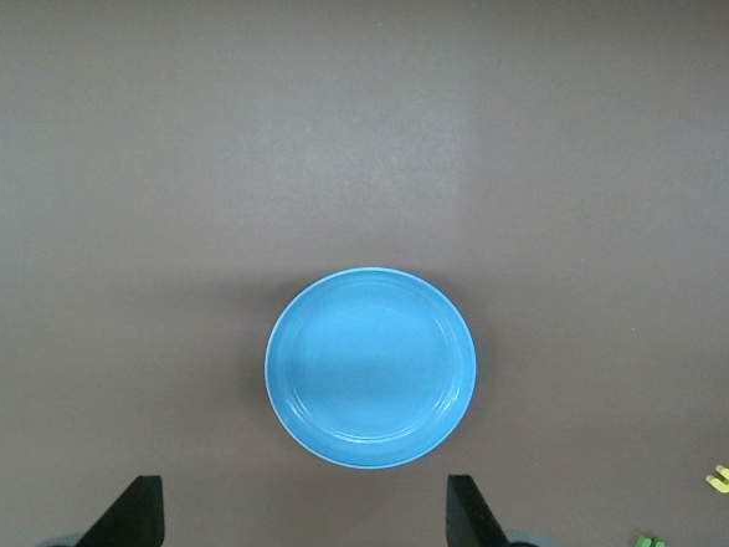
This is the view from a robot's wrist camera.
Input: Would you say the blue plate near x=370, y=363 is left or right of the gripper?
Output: right
